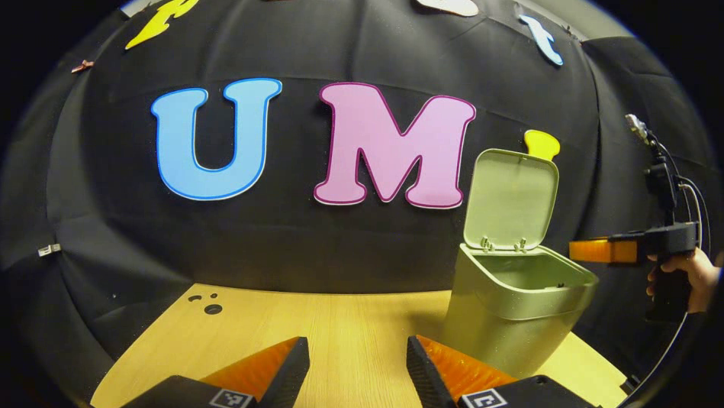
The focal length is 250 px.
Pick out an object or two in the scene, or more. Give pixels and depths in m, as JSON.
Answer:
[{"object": "bench", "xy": [352, 324], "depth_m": 0.519}]

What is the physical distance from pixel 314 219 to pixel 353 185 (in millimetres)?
126

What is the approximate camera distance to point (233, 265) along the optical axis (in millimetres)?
575

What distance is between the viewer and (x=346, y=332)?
486 millimetres

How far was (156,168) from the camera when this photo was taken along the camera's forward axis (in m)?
0.444

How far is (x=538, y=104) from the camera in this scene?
1.691 feet

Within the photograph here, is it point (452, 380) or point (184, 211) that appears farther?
point (184, 211)

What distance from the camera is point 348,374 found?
351mm

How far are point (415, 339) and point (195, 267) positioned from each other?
0.689 meters

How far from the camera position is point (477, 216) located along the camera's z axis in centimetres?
39.3

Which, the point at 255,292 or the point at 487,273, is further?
the point at 255,292

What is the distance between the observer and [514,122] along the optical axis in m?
0.525

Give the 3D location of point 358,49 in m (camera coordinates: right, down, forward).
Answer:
(-0.004, -0.394, 0.441)

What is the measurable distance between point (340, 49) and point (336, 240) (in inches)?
19.97

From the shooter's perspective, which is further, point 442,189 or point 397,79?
point 442,189

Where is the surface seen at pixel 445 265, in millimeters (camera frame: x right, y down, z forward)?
(230, 185, 621)

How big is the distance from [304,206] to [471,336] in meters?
0.437

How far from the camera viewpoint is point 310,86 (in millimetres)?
453
